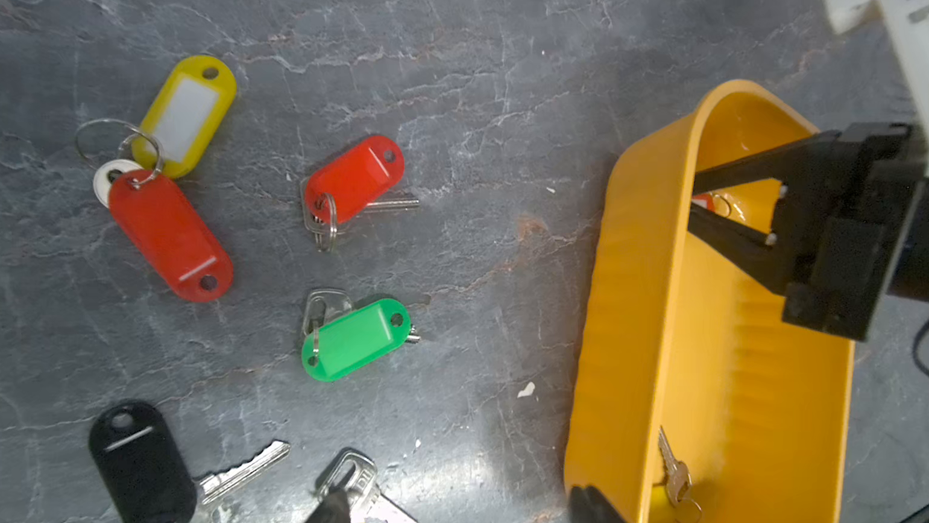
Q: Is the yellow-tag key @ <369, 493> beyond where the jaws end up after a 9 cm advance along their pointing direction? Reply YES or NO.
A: NO.
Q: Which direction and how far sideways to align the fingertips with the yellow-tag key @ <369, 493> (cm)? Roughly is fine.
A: Left 4 cm.
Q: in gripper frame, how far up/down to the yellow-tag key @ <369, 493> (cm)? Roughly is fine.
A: Down 8 cm.
